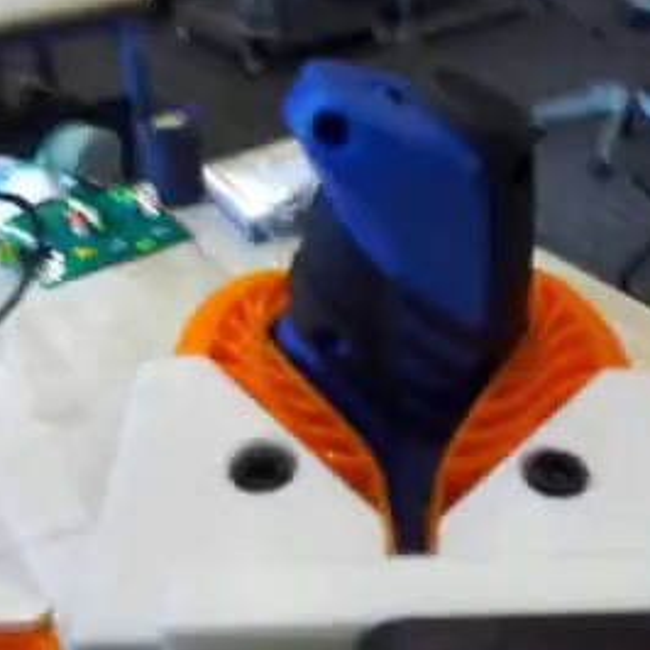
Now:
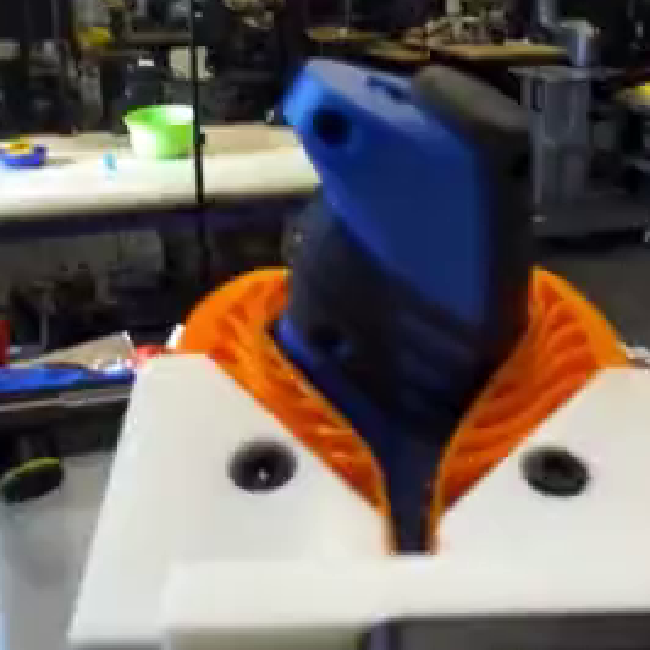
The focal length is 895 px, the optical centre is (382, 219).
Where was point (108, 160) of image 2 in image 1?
out of view
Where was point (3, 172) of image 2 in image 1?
out of view
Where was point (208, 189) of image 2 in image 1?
out of view
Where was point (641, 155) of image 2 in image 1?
out of view
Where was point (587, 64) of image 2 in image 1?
out of view
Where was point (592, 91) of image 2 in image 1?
out of view
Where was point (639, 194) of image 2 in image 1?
out of view
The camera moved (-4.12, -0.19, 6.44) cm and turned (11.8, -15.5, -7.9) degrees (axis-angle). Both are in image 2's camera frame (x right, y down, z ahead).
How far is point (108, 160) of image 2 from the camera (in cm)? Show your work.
Match in image 1: out of view, so can't triangulate
Depth by eye ~ 259.7 cm
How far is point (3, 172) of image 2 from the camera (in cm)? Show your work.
Match in image 1: out of view, so can't triangulate
Depth by eye ~ 247.1 cm
